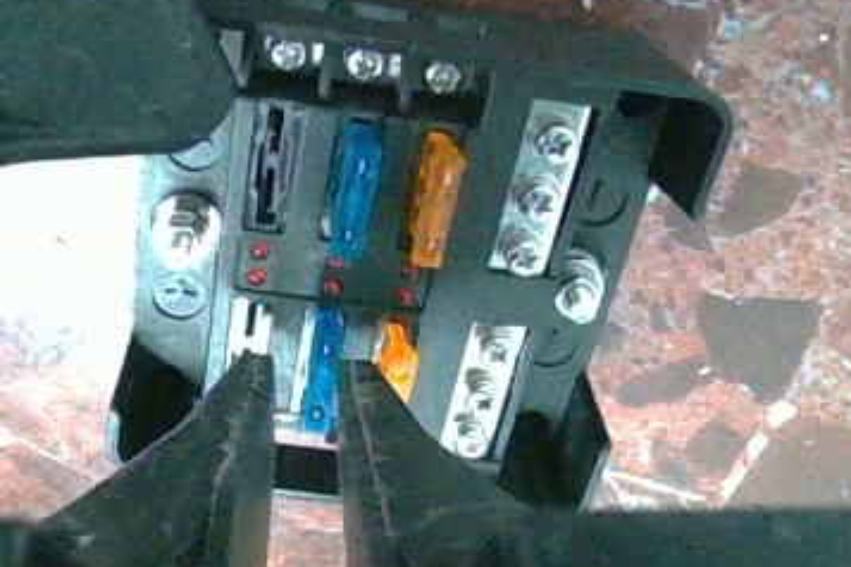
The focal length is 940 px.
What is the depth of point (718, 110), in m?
0.131
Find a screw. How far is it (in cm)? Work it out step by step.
Position in the image: (582, 284)
Edges: (574, 319), (590, 255)
Apparent size = sqrt((590 - 574)^2 + (319 - 255)^2) = 66 px
True size ≈ 1.1 cm
Depth = focal length * true size / apparent size = 940 * 1.1 / 66 = 15.7 cm
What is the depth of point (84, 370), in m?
0.194
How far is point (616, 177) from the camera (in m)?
0.149
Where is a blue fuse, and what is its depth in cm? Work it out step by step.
Position in the image: (361, 156)
Edges: (343, 258), (366, 121)
Apparent size = sqrt((366 - 343)^2 + (258 - 121)^2) = 139 px
True size ≈ 2.2 cm
Depth = focal length * true size / apparent size = 940 * 2.2 / 139 = 14.9 cm
